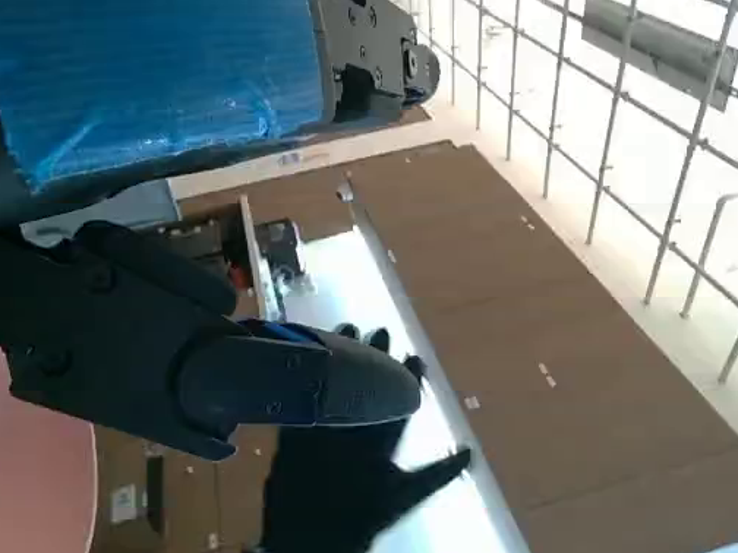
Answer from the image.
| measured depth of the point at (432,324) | 109.4 inches |
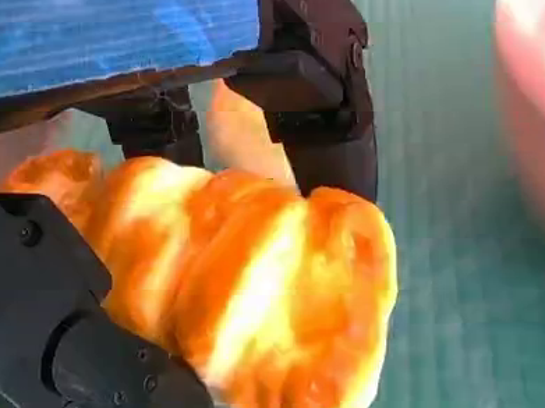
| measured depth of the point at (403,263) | 9.5 inches |
